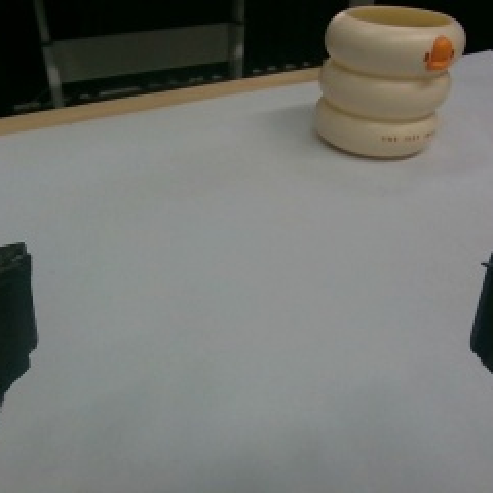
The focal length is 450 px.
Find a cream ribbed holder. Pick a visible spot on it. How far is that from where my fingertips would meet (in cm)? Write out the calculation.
Where the fingertips would meet: at (249, 276), depth ≈ 11.4 cm
Cream ribbed holder: at (395, 46), depth ≈ 31.0 cm
Forward = object depth - fingertip depth = 31.0 - 11.4 = 19.6 cm
Right of the fingertips ≈ 11.9 cm
Down from the fingertips ≈ -14.8 cm
Total distance = sqrt(forward^2 + right^2 + down^2) = sqrt(19.6^2 + 11.9^2 + (-14.8)^2) = 27.3 cm
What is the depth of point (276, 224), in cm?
29.2
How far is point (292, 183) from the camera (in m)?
0.333
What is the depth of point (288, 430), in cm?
17.9
